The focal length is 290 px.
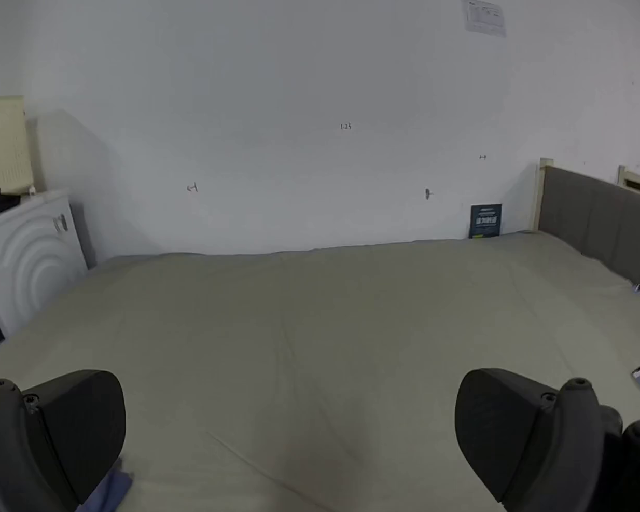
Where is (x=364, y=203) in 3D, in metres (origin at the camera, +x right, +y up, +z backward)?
(0.185, 0.214, -1.199)

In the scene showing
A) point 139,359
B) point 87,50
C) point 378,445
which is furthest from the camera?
point 87,50

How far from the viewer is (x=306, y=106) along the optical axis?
40.67 inches

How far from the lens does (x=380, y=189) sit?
1.180 metres

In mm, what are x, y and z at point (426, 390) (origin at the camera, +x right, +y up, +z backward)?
(201, -255, -502)

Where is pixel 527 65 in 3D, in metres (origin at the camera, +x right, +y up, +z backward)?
(1.006, 0.850, -0.965)

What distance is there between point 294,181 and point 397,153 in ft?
1.433

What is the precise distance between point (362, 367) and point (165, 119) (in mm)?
1150

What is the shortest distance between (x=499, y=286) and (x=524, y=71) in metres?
1.029

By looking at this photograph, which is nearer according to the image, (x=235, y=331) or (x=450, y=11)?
(x=235, y=331)

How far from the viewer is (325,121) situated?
1.060 metres

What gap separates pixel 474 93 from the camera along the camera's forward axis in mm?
1027

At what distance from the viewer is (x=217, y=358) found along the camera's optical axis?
0.595m

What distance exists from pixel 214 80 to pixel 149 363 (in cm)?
101.8

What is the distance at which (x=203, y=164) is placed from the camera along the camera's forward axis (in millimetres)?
1099

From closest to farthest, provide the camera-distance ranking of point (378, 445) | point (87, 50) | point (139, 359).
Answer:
point (378, 445) < point (139, 359) < point (87, 50)

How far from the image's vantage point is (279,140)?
108.1cm

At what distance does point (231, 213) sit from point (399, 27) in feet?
3.438

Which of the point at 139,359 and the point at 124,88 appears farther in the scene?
the point at 124,88

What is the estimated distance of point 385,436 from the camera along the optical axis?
16.56 inches

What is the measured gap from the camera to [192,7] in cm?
81.7

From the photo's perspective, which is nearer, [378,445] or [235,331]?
[378,445]

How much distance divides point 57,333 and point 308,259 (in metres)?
0.872
